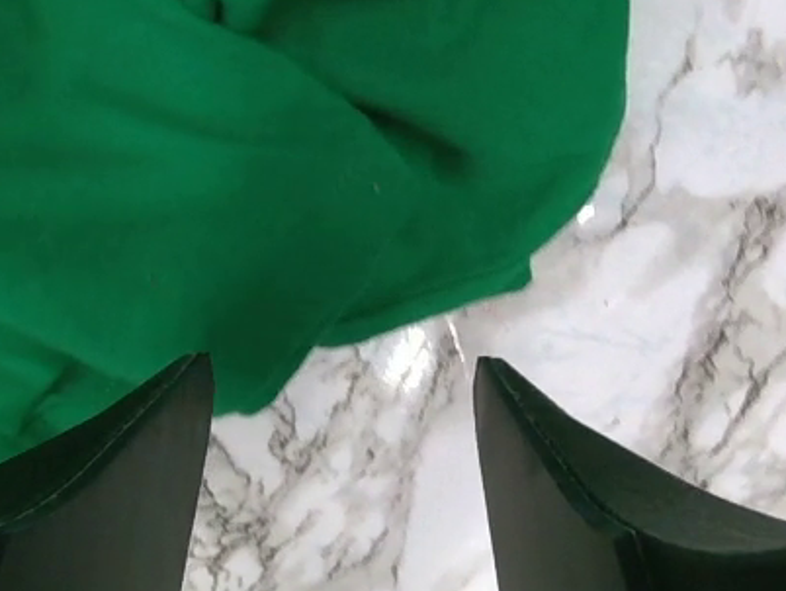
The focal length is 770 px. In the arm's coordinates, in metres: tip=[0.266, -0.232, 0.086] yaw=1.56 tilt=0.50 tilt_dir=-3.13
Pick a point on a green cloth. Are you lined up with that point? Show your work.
Green cloth: at (128, 83)
Spot straight below the gripper: (349, 297)
Gap right in the image: about -0.046 m
Gap up in the image: about 0.052 m
Image right, in the arm's axes = (cos(yaw), sin(yaw)) = (cos(1.56), sin(1.56)) = (0.011, 1.000)
Image up, in the arm's axes = (-sin(yaw), cos(yaw)) = (-1.000, 0.011)
Move = gap right * image right + gap up * image up = -0.046 * (0.011, 1.000) + 0.052 * (-1.000, 0.011) = (-0.053, -0.045) m
Target = tip + move = (0.266, -0.232) + (-0.053, -0.045) = (0.213, -0.277) m
Distance to move = sqrt((-0.053)^2 + (-0.045)^2) = 0.070 m
Lined up (within 0.02 m)? 0.070 >= 0.02, so no
